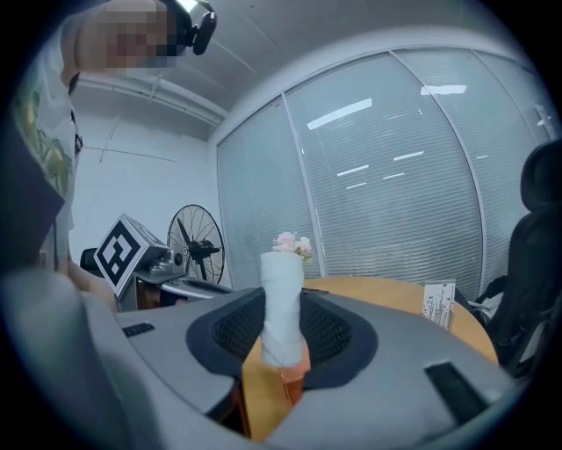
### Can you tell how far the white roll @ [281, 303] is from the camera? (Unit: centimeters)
10.1

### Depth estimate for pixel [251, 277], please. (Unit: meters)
1.257

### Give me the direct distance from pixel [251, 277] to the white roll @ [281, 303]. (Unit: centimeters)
128.8

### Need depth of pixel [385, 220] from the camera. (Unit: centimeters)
65.3

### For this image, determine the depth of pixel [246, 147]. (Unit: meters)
1.248

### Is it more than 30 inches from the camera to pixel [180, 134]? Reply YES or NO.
YES.

